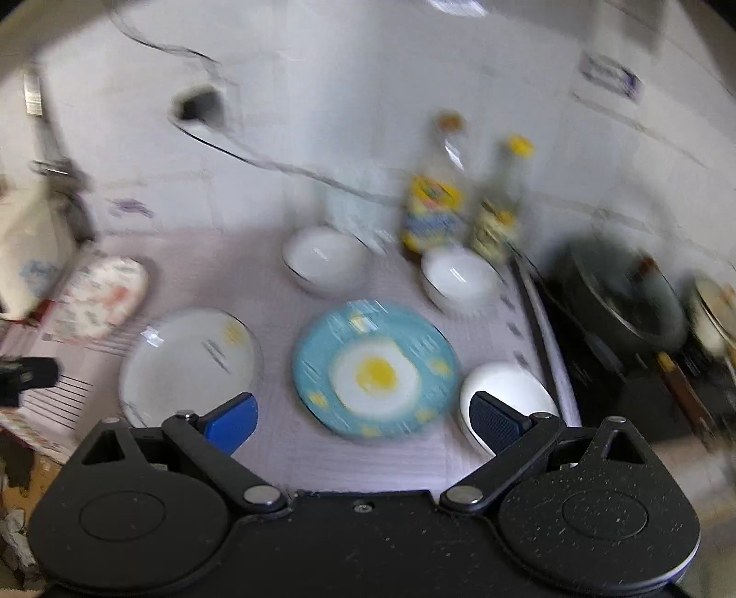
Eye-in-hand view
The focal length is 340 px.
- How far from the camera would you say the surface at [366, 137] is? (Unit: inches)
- 18.4 in.
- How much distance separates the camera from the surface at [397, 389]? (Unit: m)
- 0.420 m.
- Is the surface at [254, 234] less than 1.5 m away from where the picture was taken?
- Yes.
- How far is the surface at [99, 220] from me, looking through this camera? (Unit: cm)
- 54.0 cm.
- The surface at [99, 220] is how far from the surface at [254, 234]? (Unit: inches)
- 14.7 in.
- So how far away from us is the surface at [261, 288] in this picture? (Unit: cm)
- 50.7 cm.
